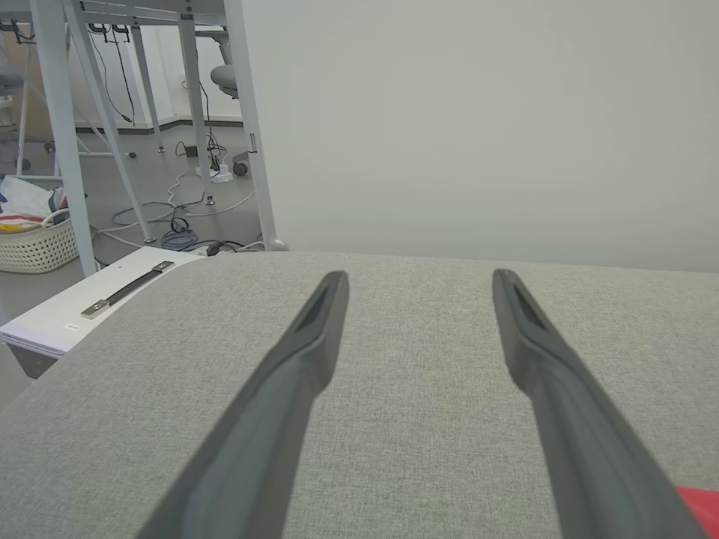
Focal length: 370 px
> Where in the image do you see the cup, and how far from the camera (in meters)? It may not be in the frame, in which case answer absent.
absent
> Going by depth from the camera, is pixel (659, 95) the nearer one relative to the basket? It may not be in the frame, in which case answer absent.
Yes.
